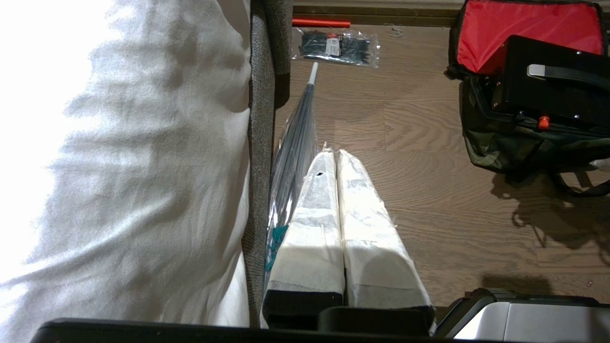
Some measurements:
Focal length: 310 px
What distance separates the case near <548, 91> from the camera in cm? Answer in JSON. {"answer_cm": 60.1}
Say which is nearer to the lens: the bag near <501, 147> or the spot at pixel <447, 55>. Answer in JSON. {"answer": "bag near <501, 147>"}
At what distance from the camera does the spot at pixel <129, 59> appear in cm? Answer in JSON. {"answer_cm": 15.8}
